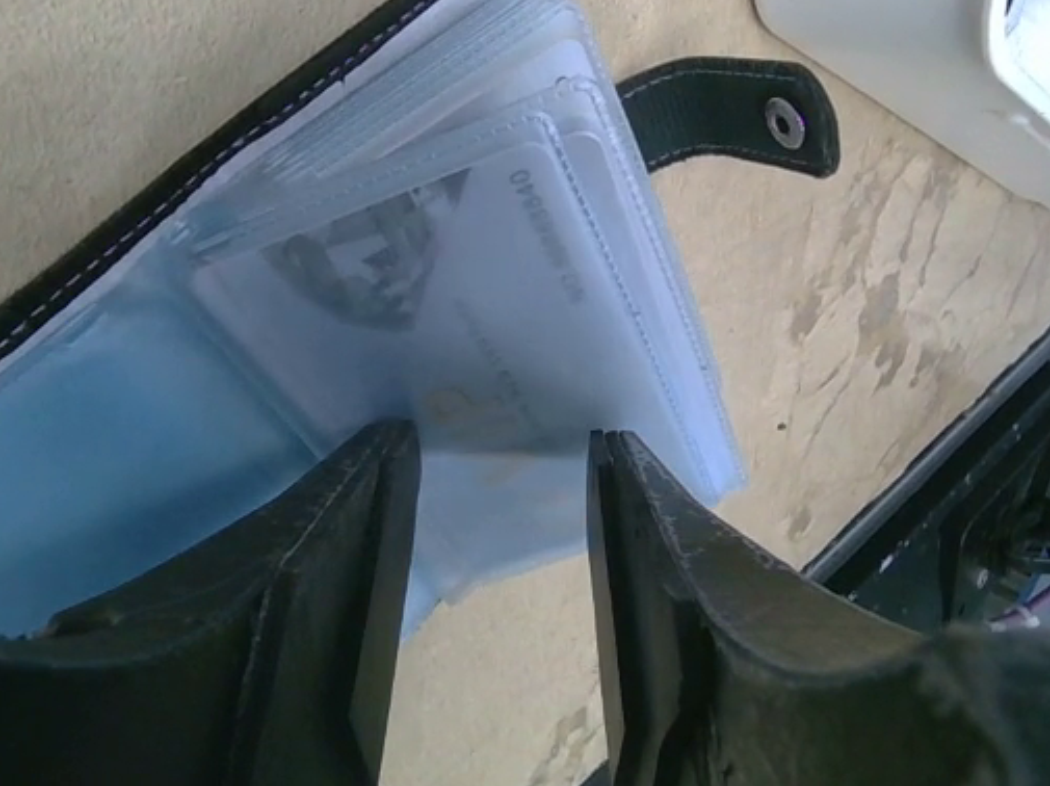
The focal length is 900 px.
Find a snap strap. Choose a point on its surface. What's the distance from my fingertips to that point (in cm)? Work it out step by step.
Where the fingertips would meet: at (501, 443), depth ≈ 14.8 cm
Snap strap: at (735, 119), depth ≈ 16.7 cm
Ahead = object depth − fingertip depth = 16.7 − 14.8 = 1.9 cm
Right of the fingertips ≈ 4.3 cm
Down from the fingertips ≈ -5.7 cm
Straight-line distance = √(ahead² + right² + down²) = √(1.9² + 4.3² + (-5.7)²) = 7.4 cm
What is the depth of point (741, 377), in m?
0.25
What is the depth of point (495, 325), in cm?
14.0
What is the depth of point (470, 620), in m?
0.20
